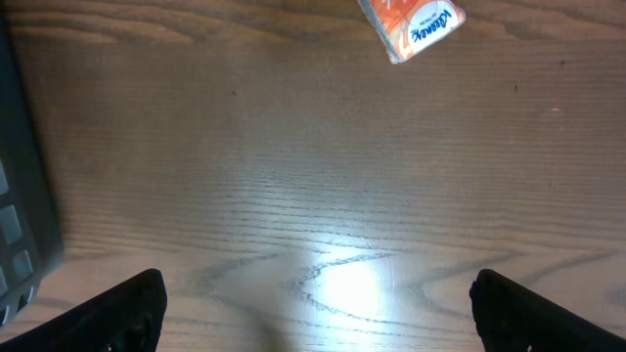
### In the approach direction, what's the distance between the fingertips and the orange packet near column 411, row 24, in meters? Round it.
I'd say 0.16 m.

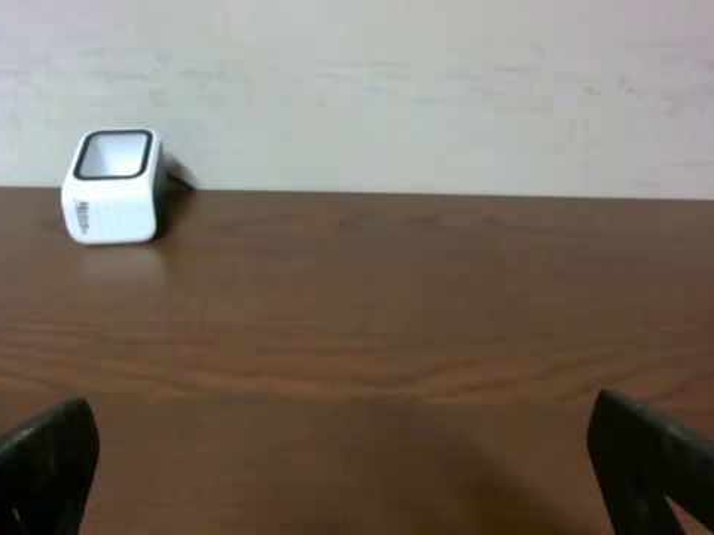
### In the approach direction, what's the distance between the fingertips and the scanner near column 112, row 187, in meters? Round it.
I'd say 0.38 m.

